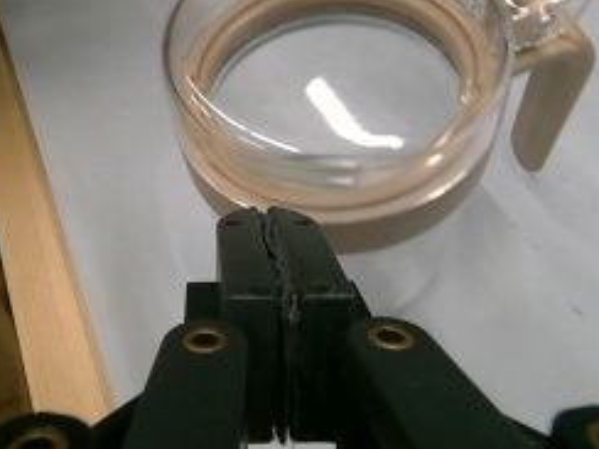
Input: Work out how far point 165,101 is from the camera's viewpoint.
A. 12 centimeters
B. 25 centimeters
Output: B.
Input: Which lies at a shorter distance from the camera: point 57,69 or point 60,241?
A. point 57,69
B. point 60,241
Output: B.
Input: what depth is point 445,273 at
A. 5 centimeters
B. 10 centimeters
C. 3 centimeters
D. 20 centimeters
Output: D.
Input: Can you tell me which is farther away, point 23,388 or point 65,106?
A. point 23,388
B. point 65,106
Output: B.
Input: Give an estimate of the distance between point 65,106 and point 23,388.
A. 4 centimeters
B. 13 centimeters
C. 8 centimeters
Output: B.
